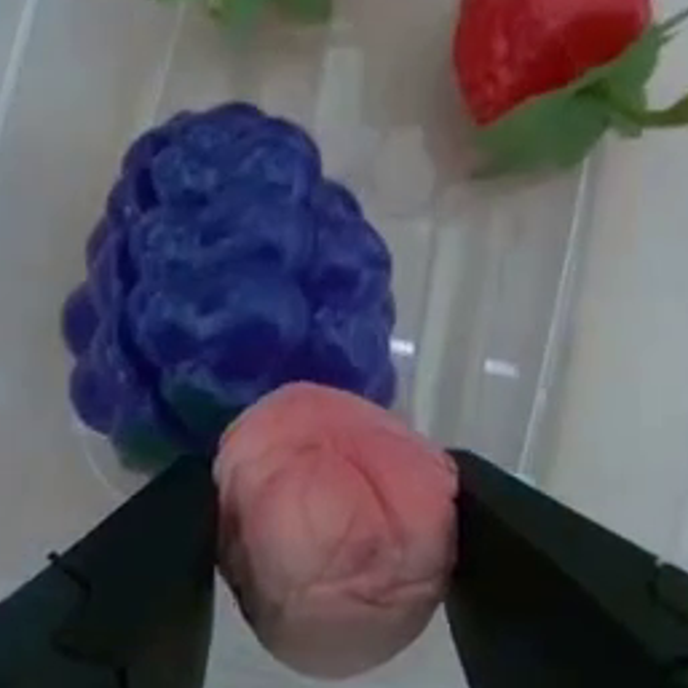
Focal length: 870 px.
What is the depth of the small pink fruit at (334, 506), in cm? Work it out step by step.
Actual span ≈ 3.1 cm
Opposite edges: (327, 678), (339, 392)
Span in pixels = √((339 − 327)² + (678 − 392)²) = 286 px
Depth = focal length × actual span ÷ span in pixels = 870 × 3.1 ÷ 286 = 9.4 cm
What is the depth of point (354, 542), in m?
0.09
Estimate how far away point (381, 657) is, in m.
0.09
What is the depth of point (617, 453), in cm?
15.4
